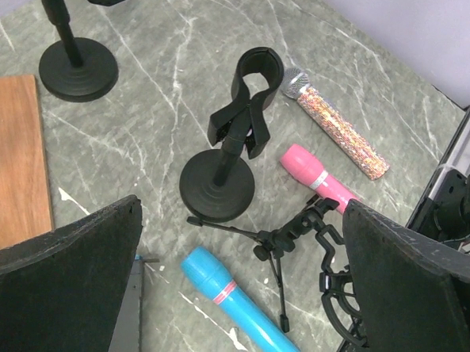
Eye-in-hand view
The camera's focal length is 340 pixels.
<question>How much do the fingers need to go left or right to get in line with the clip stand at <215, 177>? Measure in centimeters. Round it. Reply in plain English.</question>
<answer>Roughly 5 centimetres to the left for the clip stand at <215, 177>.</answer>
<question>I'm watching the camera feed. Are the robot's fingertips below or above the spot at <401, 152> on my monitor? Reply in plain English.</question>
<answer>In the frame, the robot's fingertips are below the spot at <401, 152>.</answer>
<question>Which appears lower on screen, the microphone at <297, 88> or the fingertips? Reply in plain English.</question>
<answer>In the image, the fingertips appear lower than the microphone at <297, 88>.</answer>
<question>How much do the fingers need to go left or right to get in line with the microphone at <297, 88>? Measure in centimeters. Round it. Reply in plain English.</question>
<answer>Roughly 7 centimetres to the right for the microphone at <297, 88>.</answer>
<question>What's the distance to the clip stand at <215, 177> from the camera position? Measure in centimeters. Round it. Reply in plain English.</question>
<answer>The camera is 47 centimetres from the clip stand at <215, 177>.</answer>
